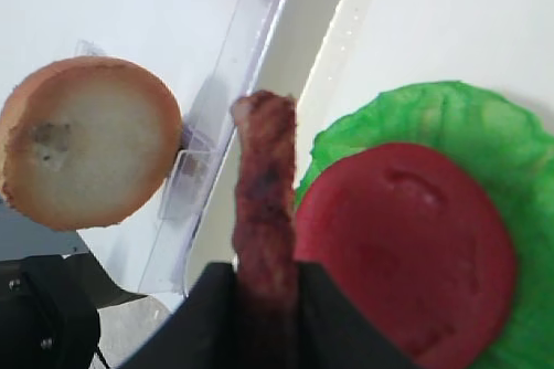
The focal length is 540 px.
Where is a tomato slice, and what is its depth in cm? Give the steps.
Pixel: (409, 236)
Opposite edges: (328, 169), (503, 322)
Size in pixels = sqrt((503 - 328)^2 + (322 - 169)^2) = 232 px
Physical size: about 7.5 cm
Distance from the camera = focal length * physical size / size in pixels = 540 * 7.5 / 232 = 17.5 cm
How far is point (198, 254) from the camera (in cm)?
27.1
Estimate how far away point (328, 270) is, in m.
0.20
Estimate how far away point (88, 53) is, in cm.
38.1
